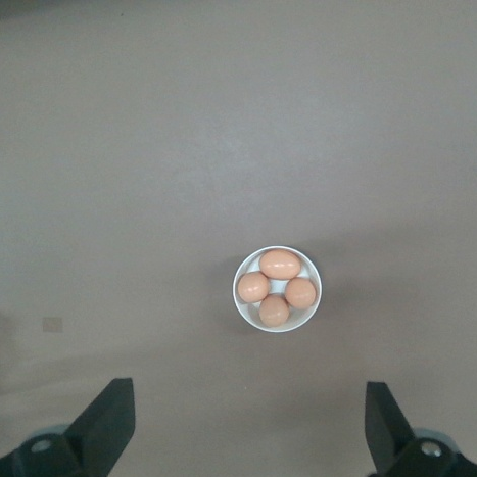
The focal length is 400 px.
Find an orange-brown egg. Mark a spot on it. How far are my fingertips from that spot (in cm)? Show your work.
Where the fingertips would meet: at (253, 390), depth ≈ 16.4 cm
Orange-brown egg: at (273, 311), depth ≈ 53.4 cm
Forward = object depth − fingertip depth = 53.4 − 16.4 = 37.0 cm
Right of the fingertips ≈ 0.3 cm
Down from the fingertips ≈ 2.7 cm
Total distance = √(forward² + right² + down²) = √(37.0² + 0.3² + 2.7²) = 37.1 cm
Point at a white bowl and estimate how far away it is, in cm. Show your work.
Position in the image: (248, 311)
Opposite edges: (233, 289), (321, 289)
Apparent size = 321 − 233 = 88 px
True size ≈ 12.0 cm
Distance from the camera = focal length × true size / apparent size = 400 × 12.0 / 88 = 54.5 cm
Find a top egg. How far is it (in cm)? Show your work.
Position in the image: (280, 265)
Opposite edges: (259, 264), (300, 264)
Apparent size = 300 − 259 = 41 px
True size ≈ 5.6 cm
Distance from the camera = focal length × true size / apparent size = 400 × 5.6 / 41 = 54.6 cm
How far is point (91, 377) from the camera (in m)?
0.60
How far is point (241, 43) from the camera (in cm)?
53.7
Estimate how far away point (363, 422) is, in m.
0.61
